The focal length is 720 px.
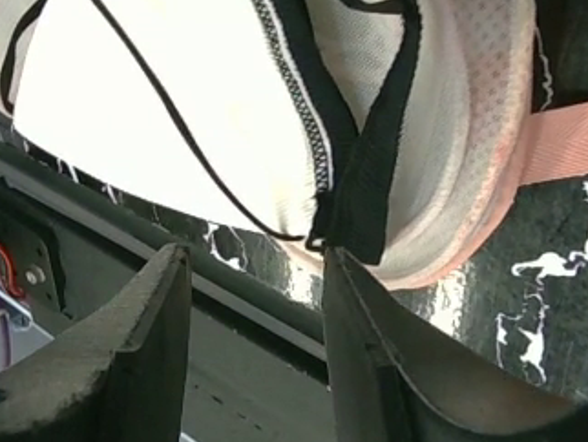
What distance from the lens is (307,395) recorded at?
0.38 meters

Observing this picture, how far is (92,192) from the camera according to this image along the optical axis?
0.42 metres

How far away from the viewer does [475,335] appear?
0.942 feet

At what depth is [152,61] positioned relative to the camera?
0.821 feet

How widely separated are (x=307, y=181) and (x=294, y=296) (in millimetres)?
104

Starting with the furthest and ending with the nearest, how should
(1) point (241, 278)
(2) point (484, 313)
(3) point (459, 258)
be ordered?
(1) point (241, 278) > (2) point (484, 313) > (3) point (459, 258)

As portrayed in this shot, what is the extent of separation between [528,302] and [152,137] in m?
0.15

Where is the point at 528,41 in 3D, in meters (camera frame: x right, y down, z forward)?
(0.065, -0.050, 0.198)

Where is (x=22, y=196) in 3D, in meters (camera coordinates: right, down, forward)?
(-0.185, -0.017, 0.478)

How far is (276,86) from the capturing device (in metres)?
0.23

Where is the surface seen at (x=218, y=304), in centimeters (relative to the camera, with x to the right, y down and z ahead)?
(-4.2, 4.5, 39.7)

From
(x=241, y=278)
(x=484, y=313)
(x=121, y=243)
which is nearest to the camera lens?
(x=484, y=313)

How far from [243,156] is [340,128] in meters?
0.04

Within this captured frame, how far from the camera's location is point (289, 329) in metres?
0.37

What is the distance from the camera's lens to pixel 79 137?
284 mm

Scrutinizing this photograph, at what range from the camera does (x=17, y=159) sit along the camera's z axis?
1.508ft

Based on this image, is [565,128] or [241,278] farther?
[241,278]

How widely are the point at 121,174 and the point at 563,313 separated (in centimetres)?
17.5

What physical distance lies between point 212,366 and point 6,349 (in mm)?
272

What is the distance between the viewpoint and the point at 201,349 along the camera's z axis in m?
0.42

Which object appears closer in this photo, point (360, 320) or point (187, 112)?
point (360, 320)

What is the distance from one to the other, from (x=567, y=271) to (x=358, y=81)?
3.79 inches

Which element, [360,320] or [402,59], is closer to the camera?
[360,320]
